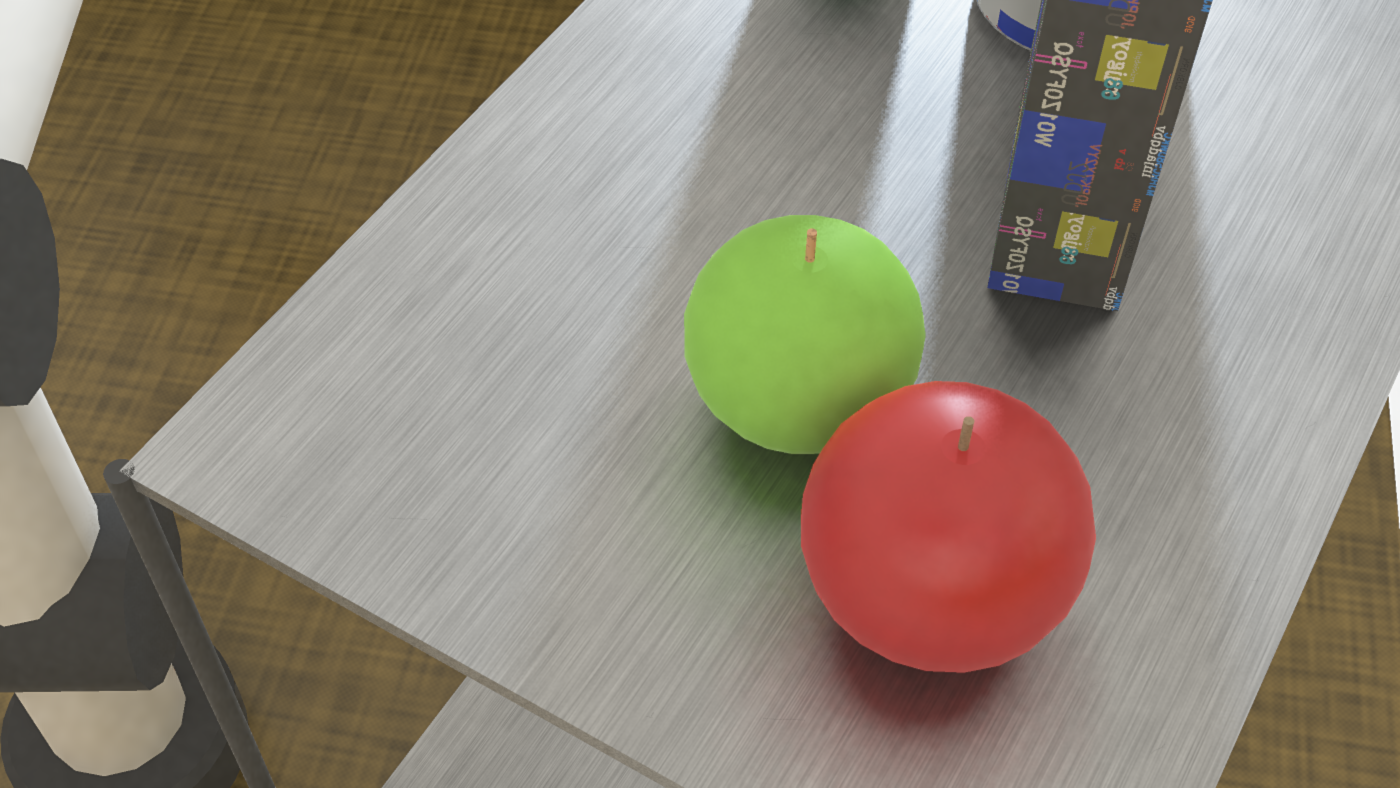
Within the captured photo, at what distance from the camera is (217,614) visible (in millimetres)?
794

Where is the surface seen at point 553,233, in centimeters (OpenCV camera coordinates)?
(-4.5, -5.0, 53.0)

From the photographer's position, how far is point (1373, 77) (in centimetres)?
57.7

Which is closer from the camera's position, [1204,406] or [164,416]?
[1204,406]

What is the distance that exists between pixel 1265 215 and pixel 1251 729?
1.022 feet

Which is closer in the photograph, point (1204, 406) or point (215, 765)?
point (1204, 406)

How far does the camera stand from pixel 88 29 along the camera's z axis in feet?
3.434

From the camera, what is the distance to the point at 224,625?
79.0 centimetres

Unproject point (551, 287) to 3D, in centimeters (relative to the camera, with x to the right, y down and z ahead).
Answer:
(-4.5, -3.2, 51.7)

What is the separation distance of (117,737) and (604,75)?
1.103 feet

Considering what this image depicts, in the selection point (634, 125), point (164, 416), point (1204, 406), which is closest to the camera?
point (1204, 406)

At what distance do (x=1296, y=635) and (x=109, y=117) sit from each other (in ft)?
2.330

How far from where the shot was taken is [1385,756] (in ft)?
2.471

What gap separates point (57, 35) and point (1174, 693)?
1.519 feet

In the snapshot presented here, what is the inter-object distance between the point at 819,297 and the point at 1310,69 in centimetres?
24.2

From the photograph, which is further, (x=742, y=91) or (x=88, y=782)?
(x=88, y=782)

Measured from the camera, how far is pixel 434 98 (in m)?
1.010

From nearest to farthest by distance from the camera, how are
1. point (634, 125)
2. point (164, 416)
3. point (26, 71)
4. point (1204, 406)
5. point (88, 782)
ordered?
point (1204, 406) → point (634, 125) → point (26, 71) → point (88, 782) → point (164, 416)

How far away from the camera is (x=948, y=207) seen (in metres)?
0.538

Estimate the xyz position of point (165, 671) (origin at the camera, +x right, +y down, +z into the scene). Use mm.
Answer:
(-206, 107, 659)

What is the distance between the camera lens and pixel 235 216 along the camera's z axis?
951mm

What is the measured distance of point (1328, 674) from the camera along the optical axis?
778mm

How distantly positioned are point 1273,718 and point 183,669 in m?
0.481
